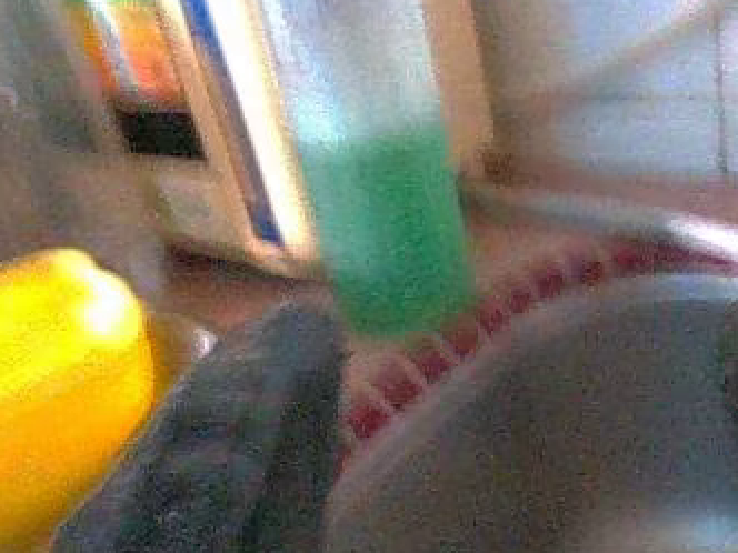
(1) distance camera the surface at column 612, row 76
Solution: 44.2 centimeters
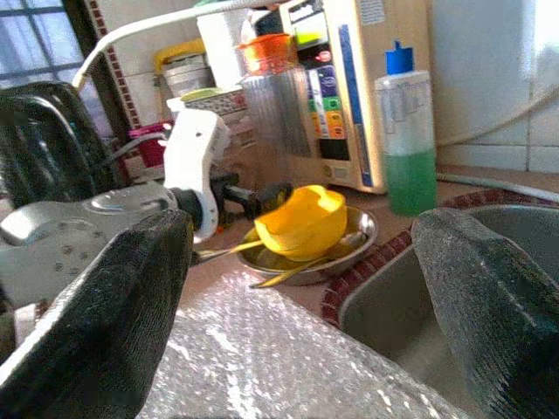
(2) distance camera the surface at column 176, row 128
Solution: 31.6 centimeters
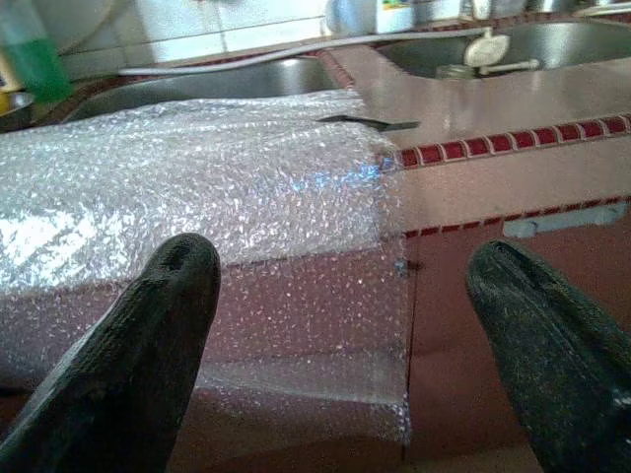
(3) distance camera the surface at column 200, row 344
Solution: 9.0 centimeters
